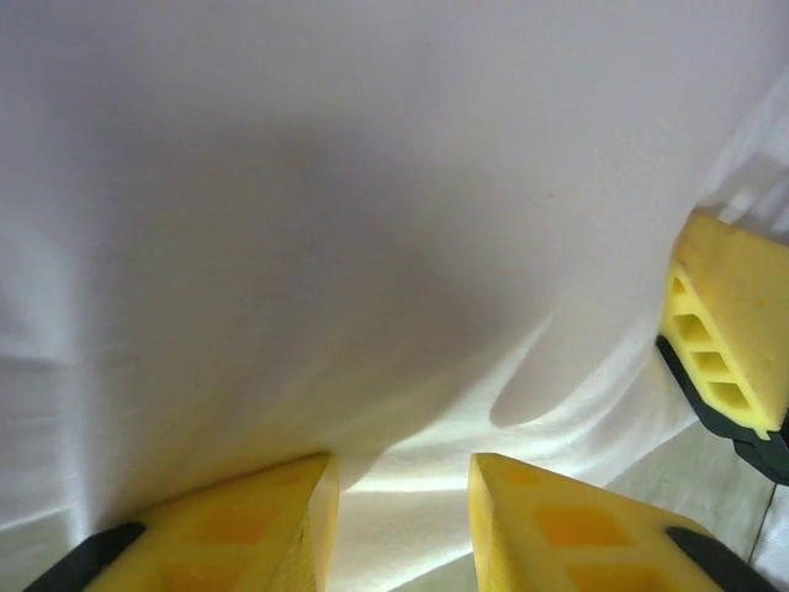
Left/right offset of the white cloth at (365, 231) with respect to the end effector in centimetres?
0.6 cm to the left
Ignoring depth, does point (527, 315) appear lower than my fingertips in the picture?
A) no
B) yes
A)
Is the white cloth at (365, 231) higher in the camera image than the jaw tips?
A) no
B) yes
B)
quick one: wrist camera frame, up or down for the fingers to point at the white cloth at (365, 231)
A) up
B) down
A)
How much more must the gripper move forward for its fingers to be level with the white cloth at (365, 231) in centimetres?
0.9 cm
